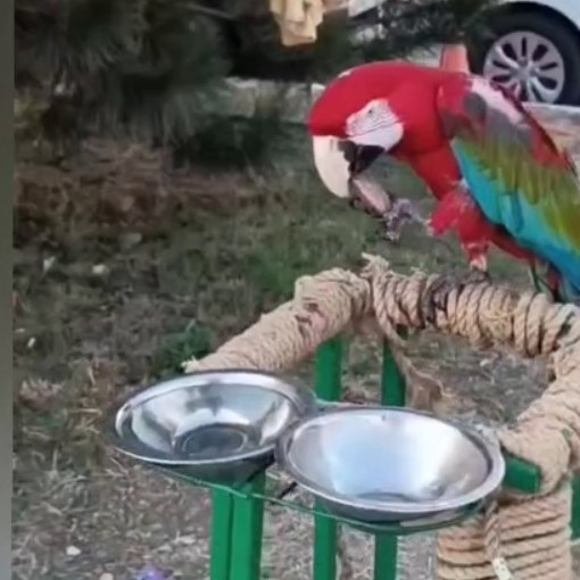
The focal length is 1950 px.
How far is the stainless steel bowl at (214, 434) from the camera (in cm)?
194.8
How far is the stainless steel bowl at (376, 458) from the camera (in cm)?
188.1
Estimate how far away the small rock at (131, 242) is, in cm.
253.8
